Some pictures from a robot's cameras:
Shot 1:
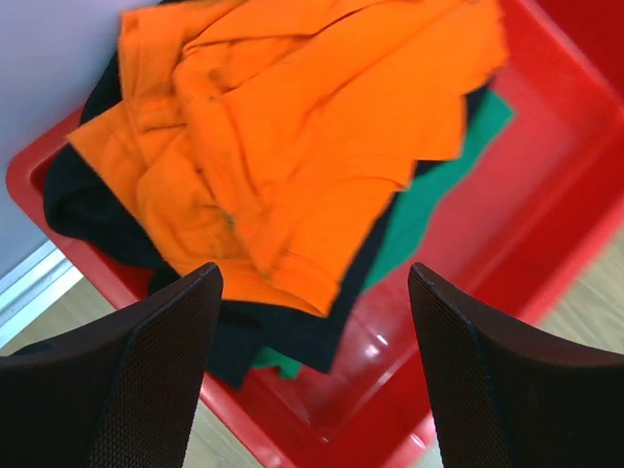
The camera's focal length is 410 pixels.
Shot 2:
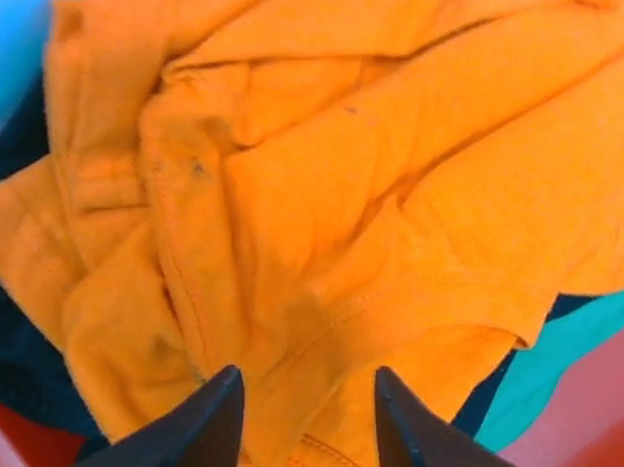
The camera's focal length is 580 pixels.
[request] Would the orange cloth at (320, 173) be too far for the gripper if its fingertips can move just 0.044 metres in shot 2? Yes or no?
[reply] yes
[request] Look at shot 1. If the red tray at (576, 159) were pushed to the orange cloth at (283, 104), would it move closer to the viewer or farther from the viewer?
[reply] closer
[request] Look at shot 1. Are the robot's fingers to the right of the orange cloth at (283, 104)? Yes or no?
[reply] yes
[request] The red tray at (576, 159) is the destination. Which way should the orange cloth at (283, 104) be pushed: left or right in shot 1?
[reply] right
